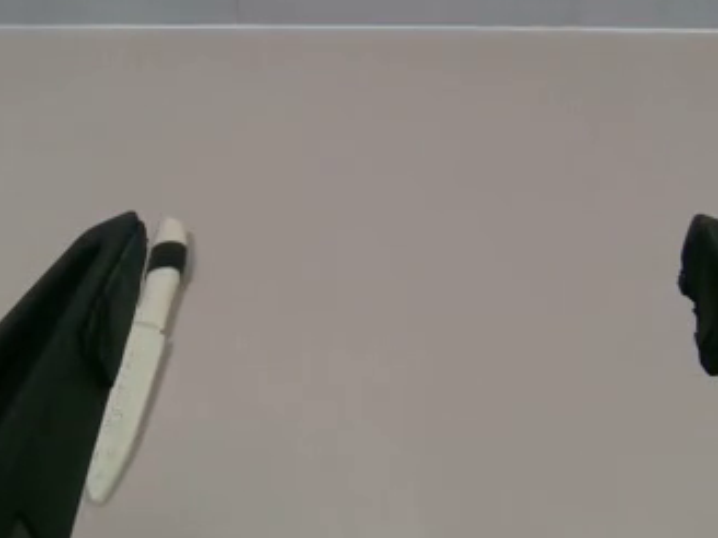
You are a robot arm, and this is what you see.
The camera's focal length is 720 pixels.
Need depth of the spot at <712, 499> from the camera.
Around 0.317 m

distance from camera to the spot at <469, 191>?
Around 0.471 m

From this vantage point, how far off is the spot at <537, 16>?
Around 0.733 m

